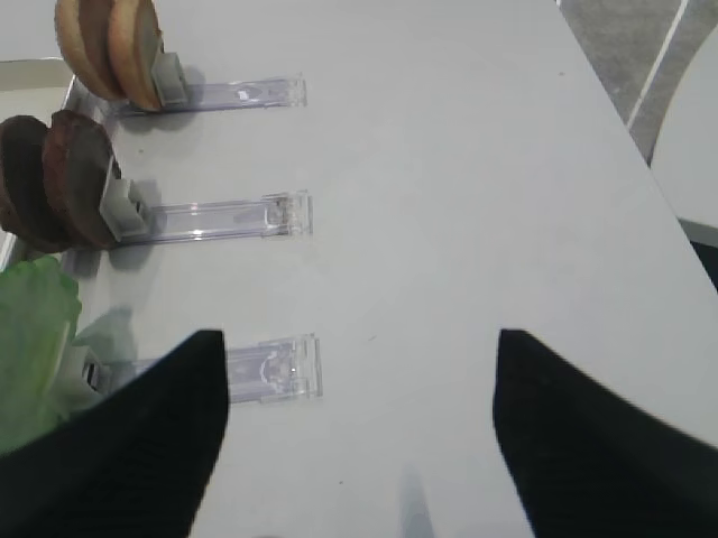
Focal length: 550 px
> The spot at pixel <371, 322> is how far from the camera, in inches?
It's about 13.2 inches away.
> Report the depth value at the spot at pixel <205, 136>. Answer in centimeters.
About 43.7 centimeters.
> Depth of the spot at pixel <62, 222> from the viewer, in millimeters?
The depth is 307 millimeters.
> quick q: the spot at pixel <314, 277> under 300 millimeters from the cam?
no
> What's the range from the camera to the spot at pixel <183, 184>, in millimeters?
I'd say 403 millimeters.
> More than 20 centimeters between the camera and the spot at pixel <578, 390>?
no
